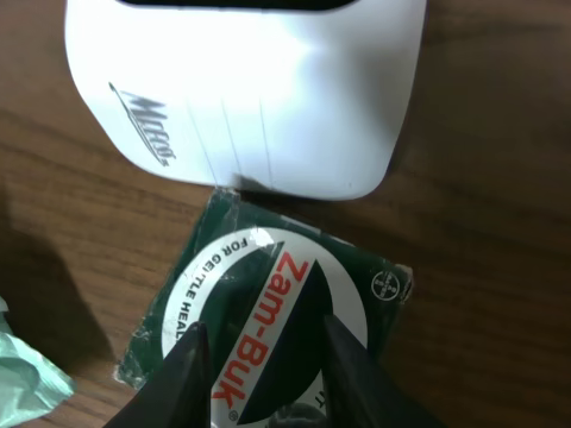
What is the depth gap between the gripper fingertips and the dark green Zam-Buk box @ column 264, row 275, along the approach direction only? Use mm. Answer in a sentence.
The dark green Zam-Buk box @ column 264, row 275 lies ahead of the gripper tips, along the gripper axis, by 21 millimetres.
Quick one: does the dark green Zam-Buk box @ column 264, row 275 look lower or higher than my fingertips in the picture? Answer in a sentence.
The dark green Zam-Buk box @ column 264, row 275 is higher in the picture.
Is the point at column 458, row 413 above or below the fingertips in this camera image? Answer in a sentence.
The point at column 458, row 413 appears below the fingertips in the camera image.
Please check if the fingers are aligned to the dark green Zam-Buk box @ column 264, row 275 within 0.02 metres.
yes
